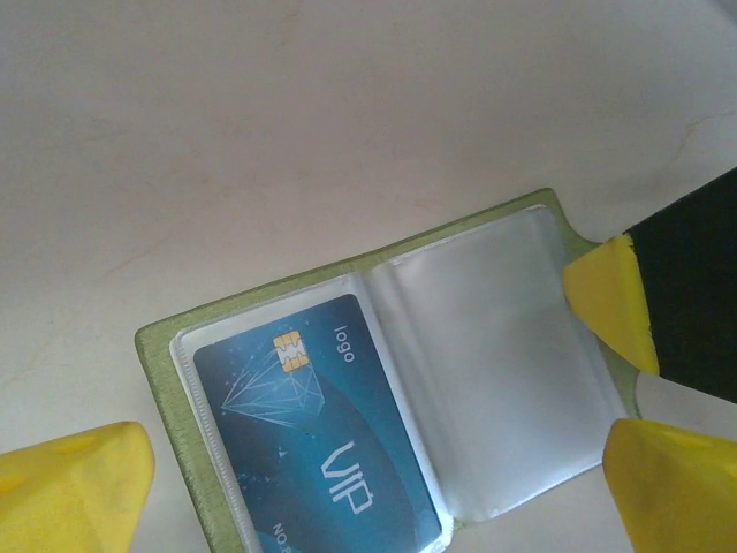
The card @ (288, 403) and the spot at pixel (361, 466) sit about 3 cm from each other.
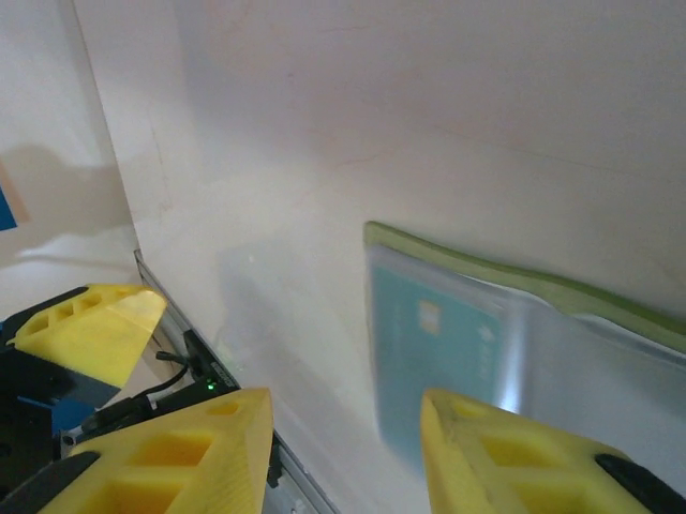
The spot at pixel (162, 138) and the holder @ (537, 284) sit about 33 cm from each other.
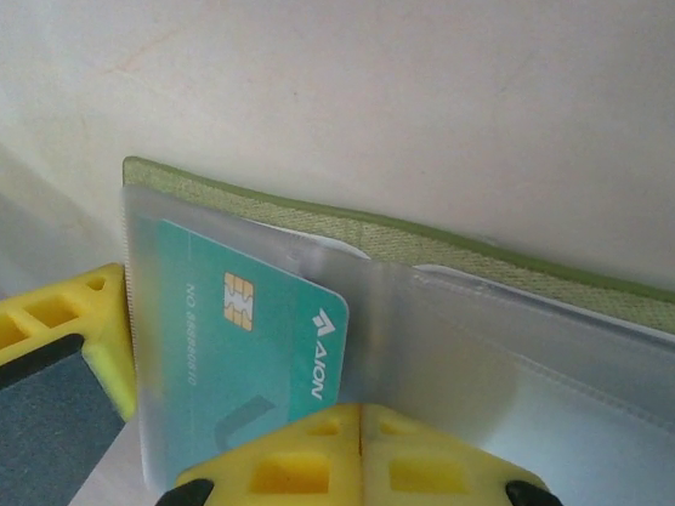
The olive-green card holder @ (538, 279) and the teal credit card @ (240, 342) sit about 7 cm from each other.
